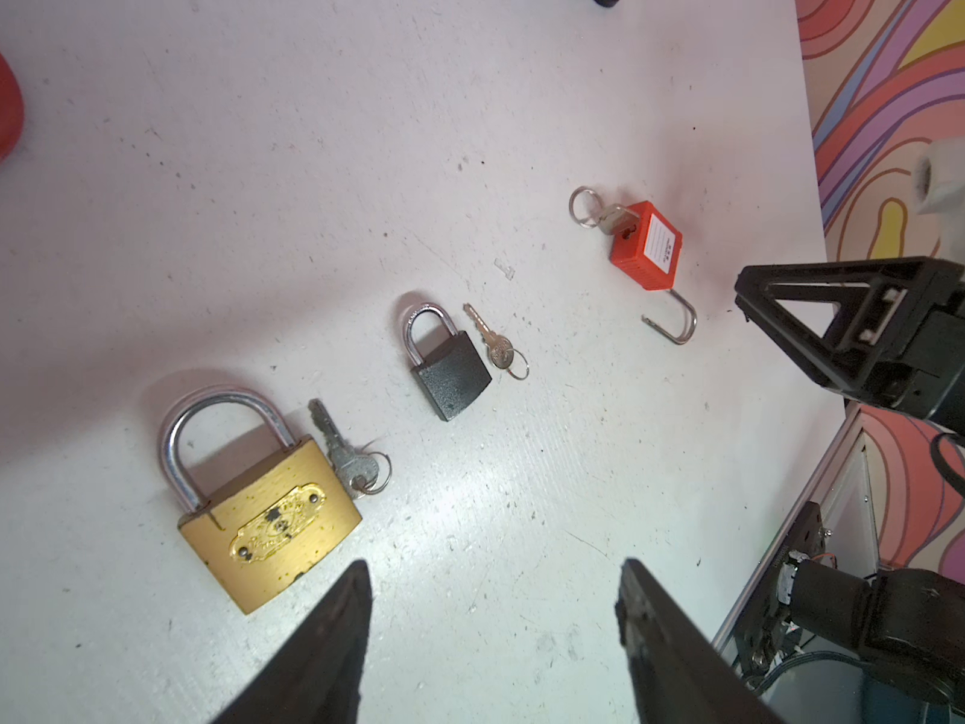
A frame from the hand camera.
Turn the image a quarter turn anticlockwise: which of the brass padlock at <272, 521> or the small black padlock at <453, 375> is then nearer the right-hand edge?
The brass padlock.

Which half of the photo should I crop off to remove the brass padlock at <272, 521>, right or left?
Left.

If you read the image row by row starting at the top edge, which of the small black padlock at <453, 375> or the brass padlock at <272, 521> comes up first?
The small black padlock.

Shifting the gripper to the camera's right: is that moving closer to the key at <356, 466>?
No.

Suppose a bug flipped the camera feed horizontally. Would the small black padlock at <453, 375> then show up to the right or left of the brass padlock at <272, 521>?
Left.

